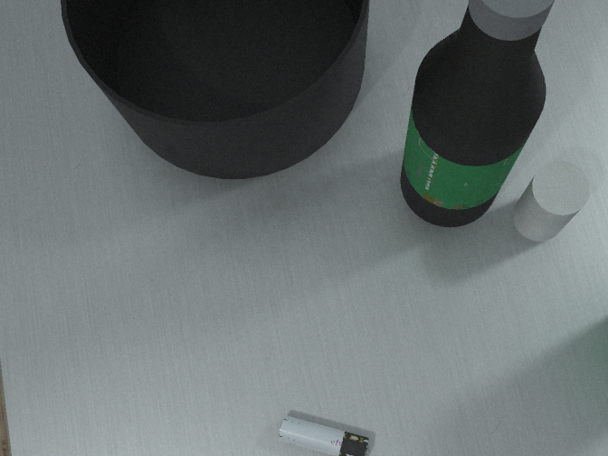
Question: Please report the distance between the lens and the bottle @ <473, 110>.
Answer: 36 cm

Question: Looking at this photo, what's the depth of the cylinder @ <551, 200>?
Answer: 45 cm

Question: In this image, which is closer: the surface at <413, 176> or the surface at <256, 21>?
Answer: the surface at <413, 176>

